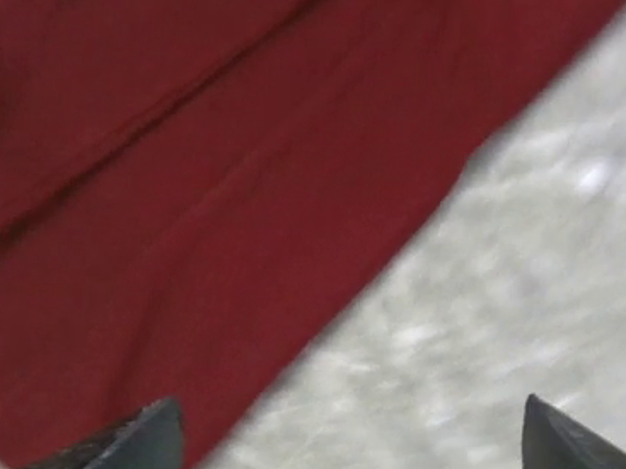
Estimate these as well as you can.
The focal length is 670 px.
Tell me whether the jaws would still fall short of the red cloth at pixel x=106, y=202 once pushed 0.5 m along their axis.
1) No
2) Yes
1

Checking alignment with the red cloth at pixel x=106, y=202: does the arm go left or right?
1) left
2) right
1

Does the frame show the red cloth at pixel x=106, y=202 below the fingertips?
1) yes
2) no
2

